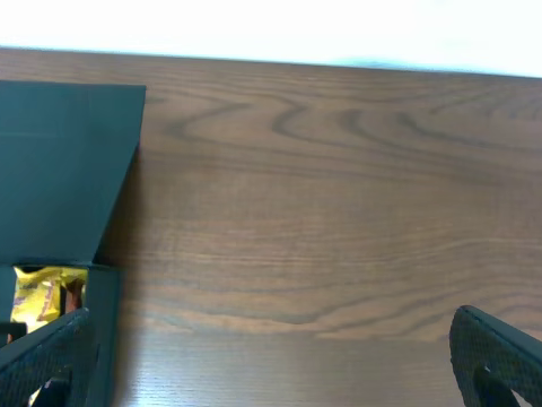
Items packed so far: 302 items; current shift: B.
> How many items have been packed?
So far, 302 items have been packed.
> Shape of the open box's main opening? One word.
Rectangular
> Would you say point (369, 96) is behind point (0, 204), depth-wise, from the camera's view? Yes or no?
yes
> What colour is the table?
Brown
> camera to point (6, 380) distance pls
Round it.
7 centimetres
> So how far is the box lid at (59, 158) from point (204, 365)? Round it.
30 centimetres
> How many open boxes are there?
Just one
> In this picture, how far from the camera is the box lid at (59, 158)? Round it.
43 centimetres
